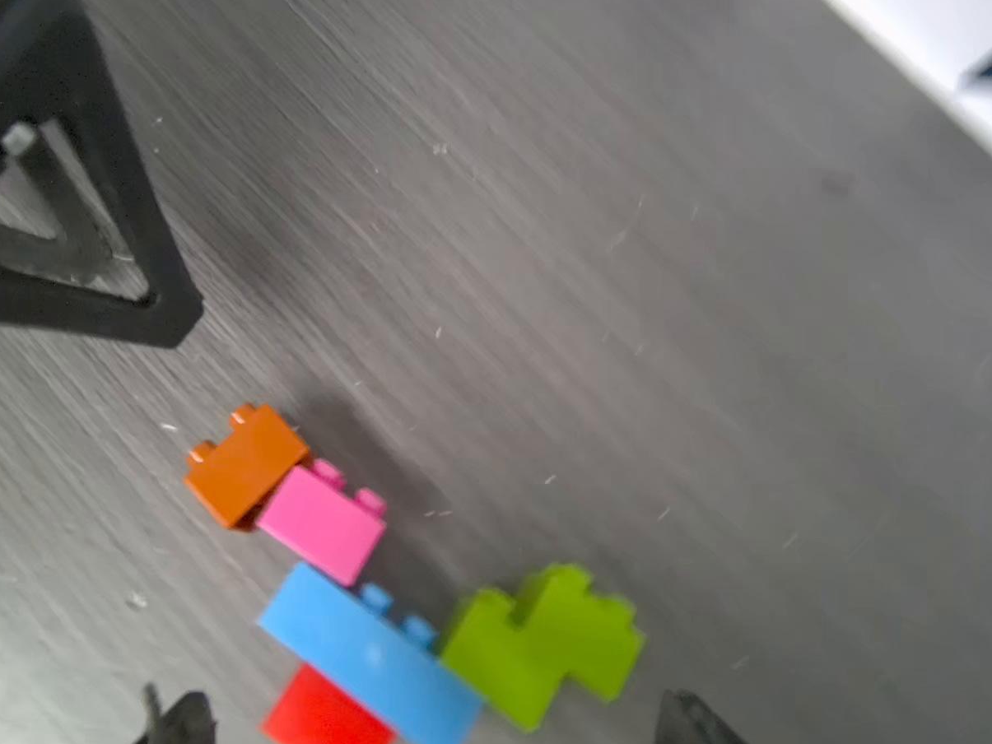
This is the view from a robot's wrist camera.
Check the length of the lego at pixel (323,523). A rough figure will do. Approximately 0.03 m.
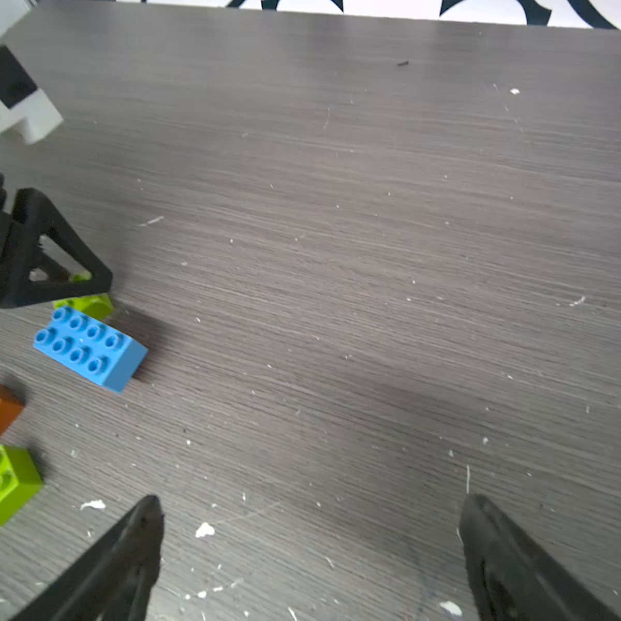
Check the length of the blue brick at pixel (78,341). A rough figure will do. Approximately 0.07 m.
